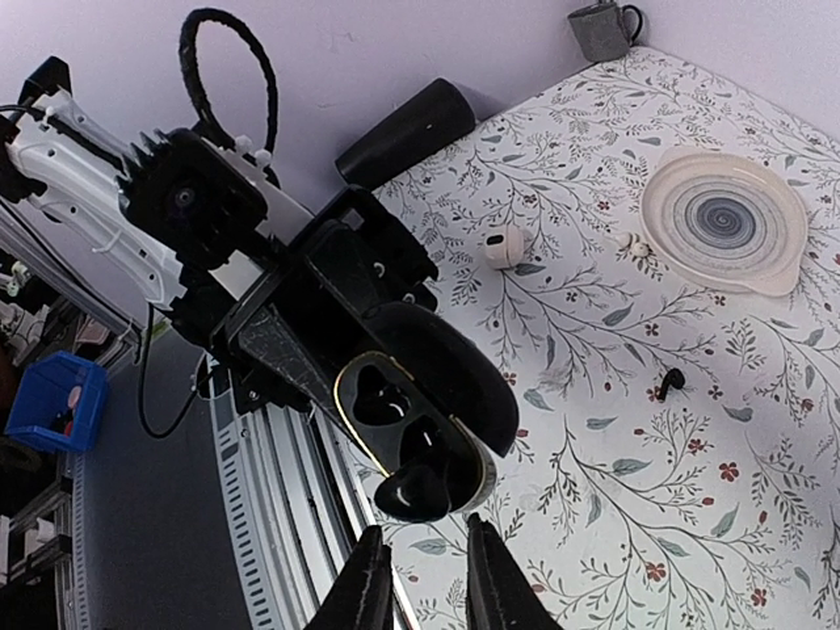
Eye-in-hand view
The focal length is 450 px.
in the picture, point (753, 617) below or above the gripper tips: below
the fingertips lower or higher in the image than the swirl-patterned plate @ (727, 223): lower
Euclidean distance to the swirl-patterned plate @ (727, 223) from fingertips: 44.5 cm
